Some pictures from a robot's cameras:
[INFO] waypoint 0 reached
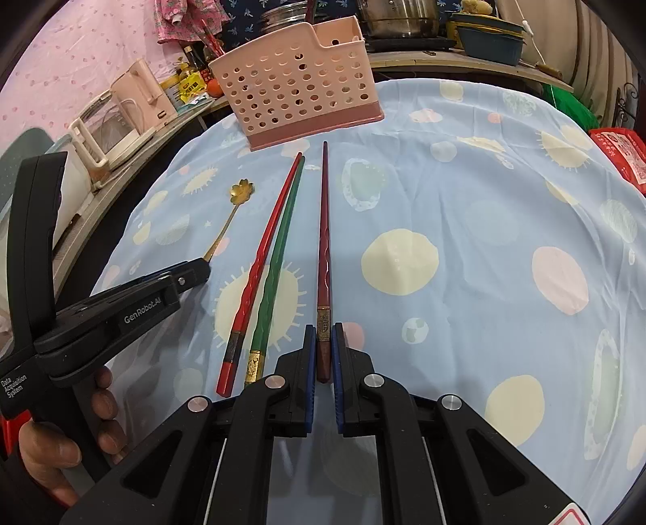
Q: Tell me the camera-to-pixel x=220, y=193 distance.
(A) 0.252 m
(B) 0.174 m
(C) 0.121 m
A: A
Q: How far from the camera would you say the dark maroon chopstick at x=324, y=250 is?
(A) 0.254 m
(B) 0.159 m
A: B
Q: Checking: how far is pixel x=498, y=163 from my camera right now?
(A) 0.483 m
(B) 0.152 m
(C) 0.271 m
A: B
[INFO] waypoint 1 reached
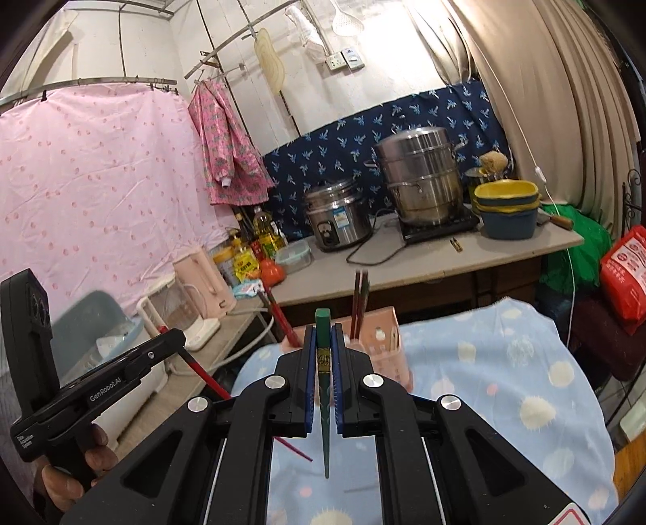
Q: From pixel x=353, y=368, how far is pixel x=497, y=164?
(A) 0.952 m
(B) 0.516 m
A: A
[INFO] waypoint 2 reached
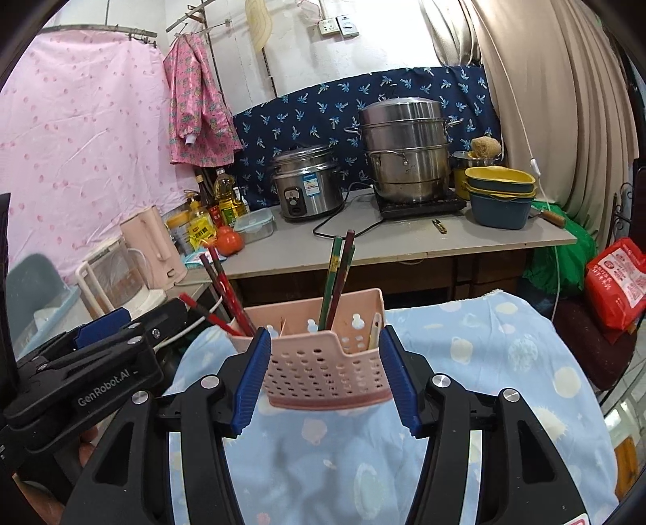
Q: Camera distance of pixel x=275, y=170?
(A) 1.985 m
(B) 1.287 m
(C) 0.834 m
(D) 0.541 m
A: C
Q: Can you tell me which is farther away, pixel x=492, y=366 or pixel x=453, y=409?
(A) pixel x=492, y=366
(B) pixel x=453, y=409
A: A
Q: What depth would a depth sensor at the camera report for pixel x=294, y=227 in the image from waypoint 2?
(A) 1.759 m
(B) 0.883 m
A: B
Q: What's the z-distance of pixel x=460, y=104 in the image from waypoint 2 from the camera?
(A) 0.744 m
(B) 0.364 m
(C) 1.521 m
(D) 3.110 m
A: A
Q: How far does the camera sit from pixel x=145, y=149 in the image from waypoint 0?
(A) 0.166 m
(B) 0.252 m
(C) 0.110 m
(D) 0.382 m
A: D
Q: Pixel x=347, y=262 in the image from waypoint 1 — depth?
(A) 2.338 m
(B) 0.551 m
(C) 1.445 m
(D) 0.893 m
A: D
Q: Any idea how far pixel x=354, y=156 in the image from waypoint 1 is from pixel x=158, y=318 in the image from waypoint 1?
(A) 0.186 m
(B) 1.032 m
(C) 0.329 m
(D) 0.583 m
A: B
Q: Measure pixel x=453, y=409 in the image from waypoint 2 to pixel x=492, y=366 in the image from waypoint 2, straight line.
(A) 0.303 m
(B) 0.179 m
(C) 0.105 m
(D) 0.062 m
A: A
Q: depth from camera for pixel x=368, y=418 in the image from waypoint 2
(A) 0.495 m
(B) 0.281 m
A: B
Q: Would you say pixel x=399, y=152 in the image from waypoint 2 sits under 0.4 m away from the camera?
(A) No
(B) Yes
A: A
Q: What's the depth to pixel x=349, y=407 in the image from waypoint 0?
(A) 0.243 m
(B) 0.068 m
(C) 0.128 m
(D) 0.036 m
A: B
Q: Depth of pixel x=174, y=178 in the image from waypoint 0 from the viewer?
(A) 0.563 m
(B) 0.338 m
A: B
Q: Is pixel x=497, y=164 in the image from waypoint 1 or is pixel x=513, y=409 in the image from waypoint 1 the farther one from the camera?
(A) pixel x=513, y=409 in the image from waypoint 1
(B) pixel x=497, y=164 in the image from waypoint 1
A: B
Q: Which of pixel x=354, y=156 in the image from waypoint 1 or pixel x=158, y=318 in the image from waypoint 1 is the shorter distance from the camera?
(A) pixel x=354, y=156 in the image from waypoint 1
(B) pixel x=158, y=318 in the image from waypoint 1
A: B
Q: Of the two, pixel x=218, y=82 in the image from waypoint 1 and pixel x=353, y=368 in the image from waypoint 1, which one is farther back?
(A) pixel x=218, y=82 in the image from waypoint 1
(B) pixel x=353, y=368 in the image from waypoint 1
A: A
